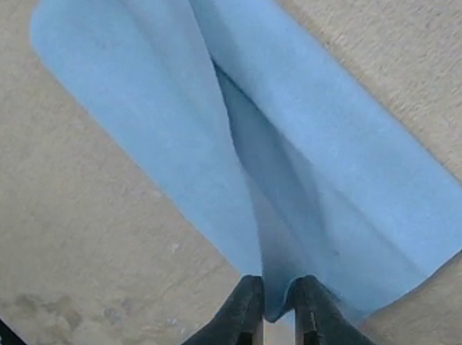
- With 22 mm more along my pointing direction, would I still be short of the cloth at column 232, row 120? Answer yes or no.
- Yes
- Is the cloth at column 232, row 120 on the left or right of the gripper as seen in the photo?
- Left
